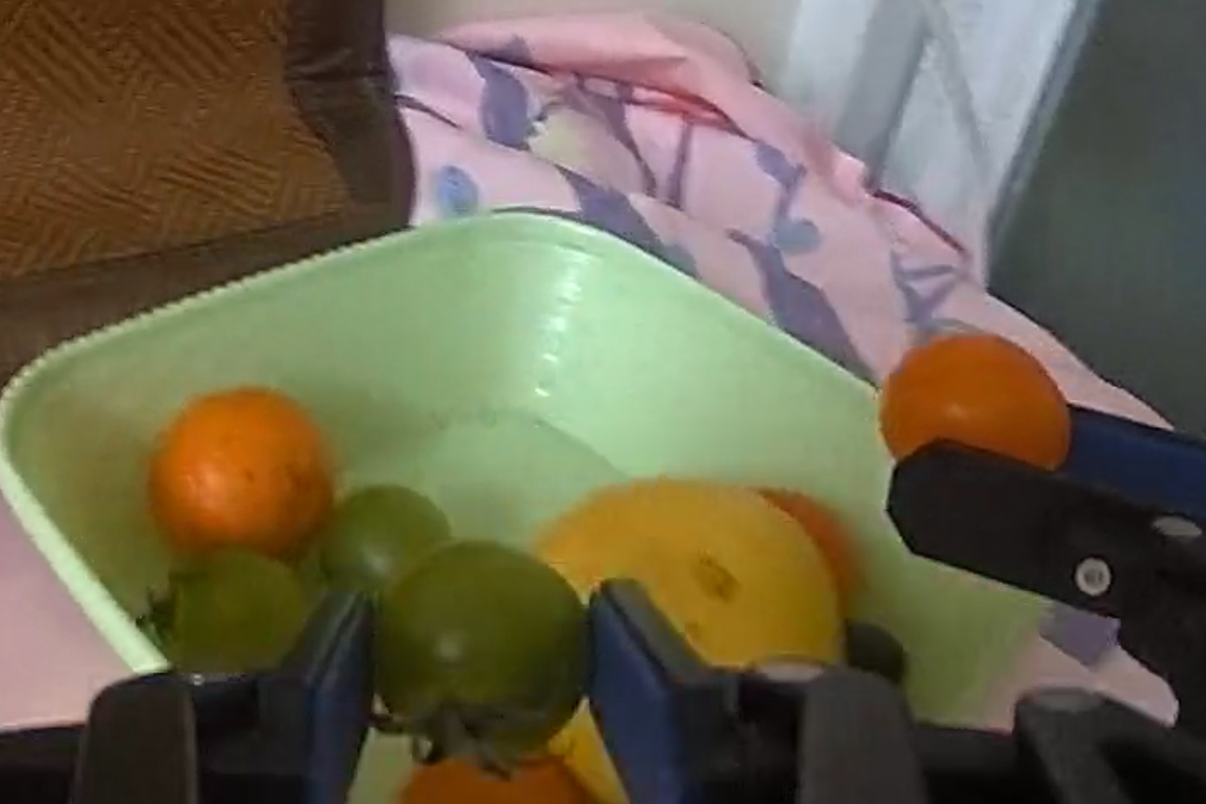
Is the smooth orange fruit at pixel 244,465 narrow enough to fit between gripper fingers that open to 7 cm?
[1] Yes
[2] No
[1]

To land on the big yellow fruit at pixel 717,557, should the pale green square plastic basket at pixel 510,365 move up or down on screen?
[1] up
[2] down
[2]

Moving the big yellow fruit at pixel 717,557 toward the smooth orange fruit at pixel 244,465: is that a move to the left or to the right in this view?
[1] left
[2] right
[1]

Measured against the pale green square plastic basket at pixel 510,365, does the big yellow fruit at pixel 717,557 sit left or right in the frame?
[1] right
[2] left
[1]

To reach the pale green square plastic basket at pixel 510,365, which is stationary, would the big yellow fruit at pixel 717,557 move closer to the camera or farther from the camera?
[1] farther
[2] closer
[1]

